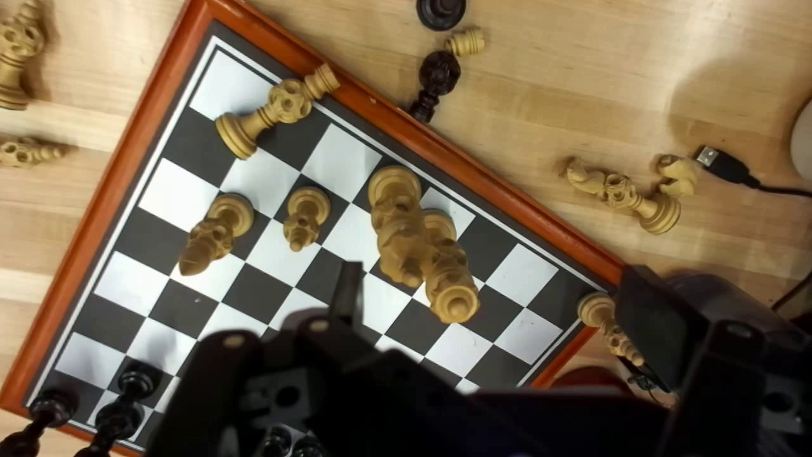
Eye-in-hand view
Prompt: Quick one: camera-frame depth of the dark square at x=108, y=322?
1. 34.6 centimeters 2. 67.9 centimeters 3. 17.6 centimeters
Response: 1

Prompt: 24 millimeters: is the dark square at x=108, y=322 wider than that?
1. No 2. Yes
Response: 2

